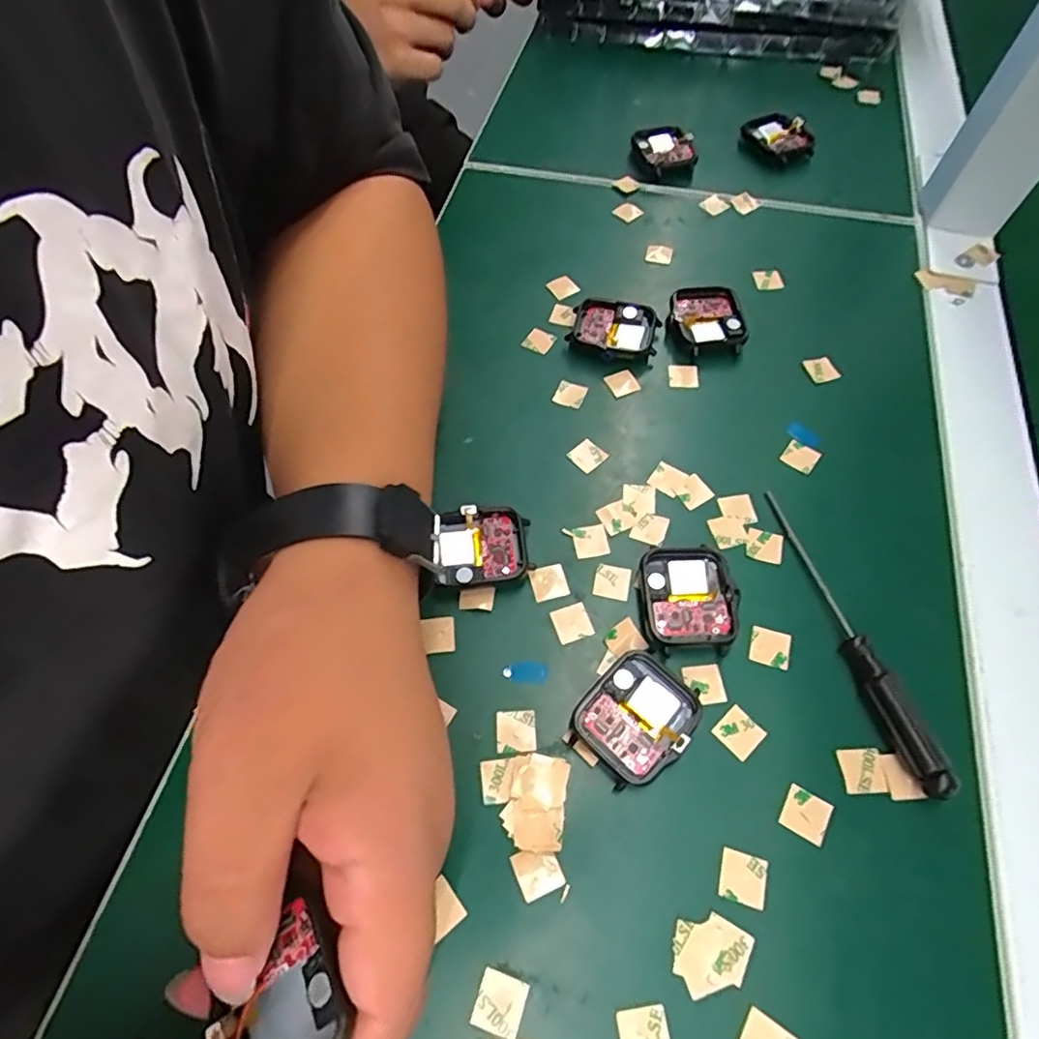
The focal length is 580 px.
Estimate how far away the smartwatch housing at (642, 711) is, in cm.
22.5
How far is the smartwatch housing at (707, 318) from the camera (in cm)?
32.2
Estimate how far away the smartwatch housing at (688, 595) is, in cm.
24.7
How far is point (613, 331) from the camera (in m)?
0.315
